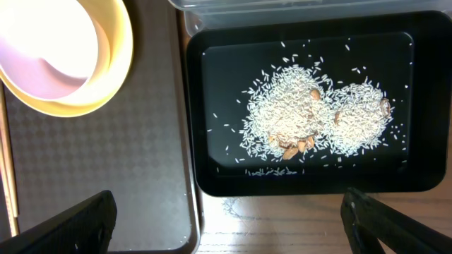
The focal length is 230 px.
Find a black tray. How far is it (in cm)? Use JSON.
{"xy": [399, 43], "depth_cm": 26.4}
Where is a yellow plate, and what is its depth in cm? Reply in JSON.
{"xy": [107, 10], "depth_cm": 27.6}
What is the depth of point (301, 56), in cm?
27.4
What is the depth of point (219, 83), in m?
0.286
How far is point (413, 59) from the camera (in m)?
0.265
